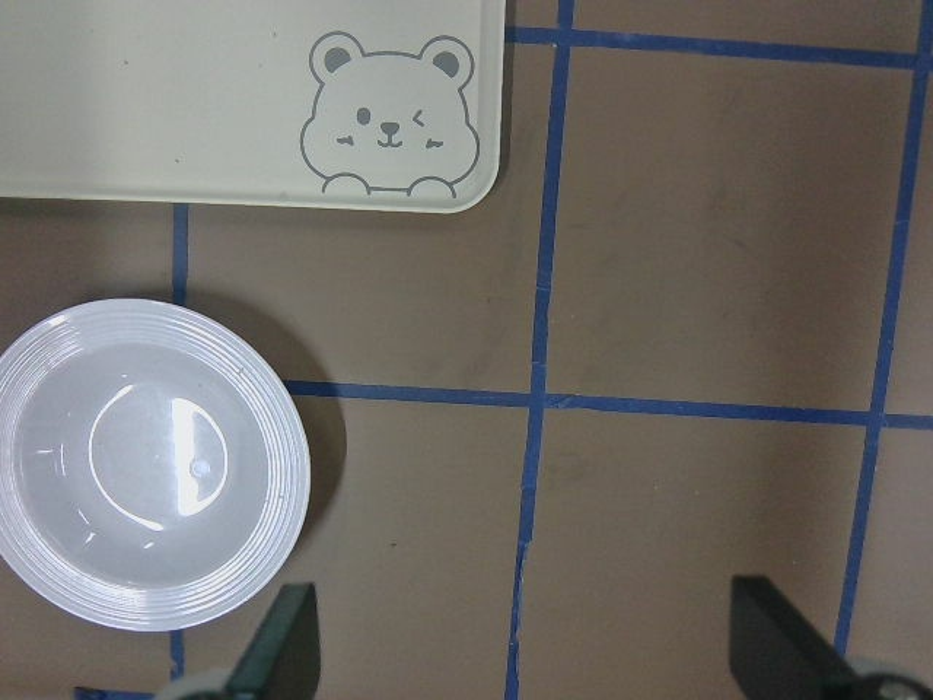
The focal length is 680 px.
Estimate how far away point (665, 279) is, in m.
0.459
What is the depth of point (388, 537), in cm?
48.3
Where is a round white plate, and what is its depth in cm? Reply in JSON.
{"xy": [156, 465], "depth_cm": 46.8}
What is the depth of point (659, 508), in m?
0.482
